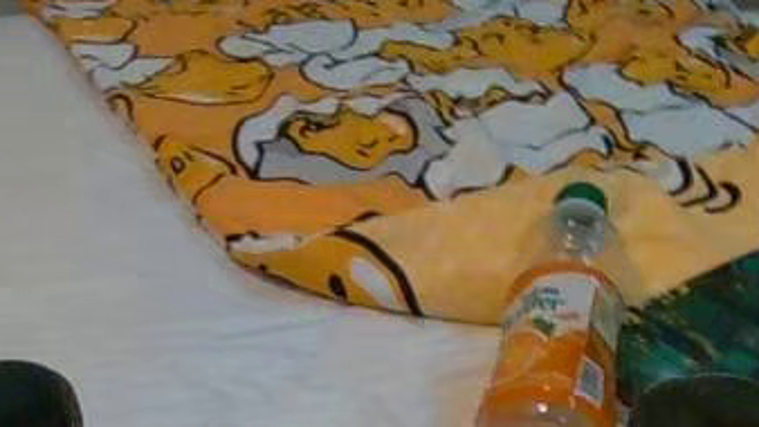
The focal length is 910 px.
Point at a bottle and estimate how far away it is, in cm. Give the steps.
Pixel: (555, 349)
Edges: (502, 339), (619, 344)
Size in the image = √((619 - 502)² + (344 - 339)²) = 117 px
True size ≈ 4.9 cm
Depth = focal length × true size / size in the image = 910 × 4.9 / 117 = 38.1 cm
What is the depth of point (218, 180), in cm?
61.7
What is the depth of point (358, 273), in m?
0.501
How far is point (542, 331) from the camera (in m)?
0.381
